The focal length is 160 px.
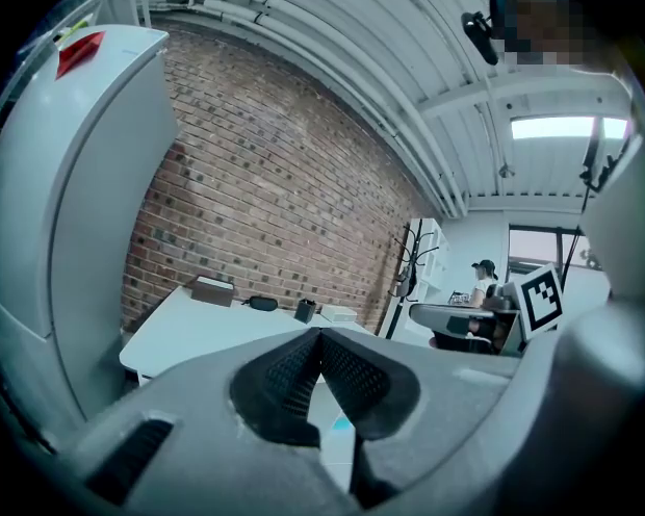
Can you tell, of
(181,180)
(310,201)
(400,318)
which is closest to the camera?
(181,180)

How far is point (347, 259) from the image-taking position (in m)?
1.27

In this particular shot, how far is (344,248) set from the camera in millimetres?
1231

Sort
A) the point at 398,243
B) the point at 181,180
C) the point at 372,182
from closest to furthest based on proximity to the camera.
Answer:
the point at 181,180
the point at 372,182
the point at 398,243

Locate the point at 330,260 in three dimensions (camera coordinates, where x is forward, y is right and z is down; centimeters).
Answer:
(116.8, 5.8, 2.0)

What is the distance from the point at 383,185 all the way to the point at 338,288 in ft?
3.54

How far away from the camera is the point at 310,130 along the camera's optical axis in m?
0.92

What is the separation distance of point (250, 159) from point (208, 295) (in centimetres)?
76.7

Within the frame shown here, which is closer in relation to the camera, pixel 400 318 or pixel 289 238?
pixel 289 238

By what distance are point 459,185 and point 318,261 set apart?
219.9 centimetres

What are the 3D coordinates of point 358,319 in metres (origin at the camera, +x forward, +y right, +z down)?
(1.456, 0.348, 0.603)

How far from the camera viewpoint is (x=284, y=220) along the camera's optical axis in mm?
930

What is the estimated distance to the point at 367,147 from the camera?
1235 mm

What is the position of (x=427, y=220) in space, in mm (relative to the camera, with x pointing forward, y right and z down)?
(1483, 1123, -399)

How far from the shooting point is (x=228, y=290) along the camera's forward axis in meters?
0.69

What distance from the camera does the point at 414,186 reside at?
177.0 cm

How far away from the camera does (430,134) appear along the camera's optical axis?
107.9 centimetres

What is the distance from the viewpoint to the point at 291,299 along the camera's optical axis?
3.394 ft

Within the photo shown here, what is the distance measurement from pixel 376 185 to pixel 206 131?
1.37 m

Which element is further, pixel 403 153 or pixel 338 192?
pixel 403 153

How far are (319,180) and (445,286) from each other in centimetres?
248.9

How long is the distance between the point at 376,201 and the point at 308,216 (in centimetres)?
73.2

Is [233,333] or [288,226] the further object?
[288,226]
